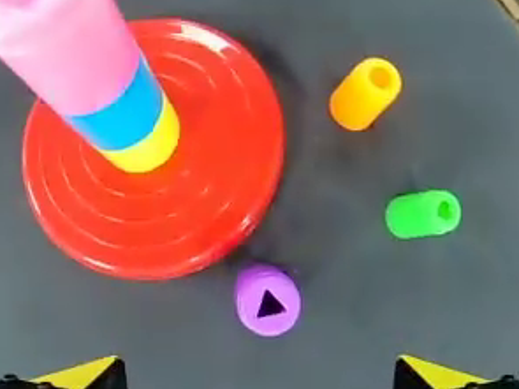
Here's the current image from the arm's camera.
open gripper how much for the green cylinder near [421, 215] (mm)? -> 26 millimeters
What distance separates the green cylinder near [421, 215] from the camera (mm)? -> 199 millimeters
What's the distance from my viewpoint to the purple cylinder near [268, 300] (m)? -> 0.181 meters
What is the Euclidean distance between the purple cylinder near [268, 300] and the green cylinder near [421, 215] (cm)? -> 9.8 centimeters
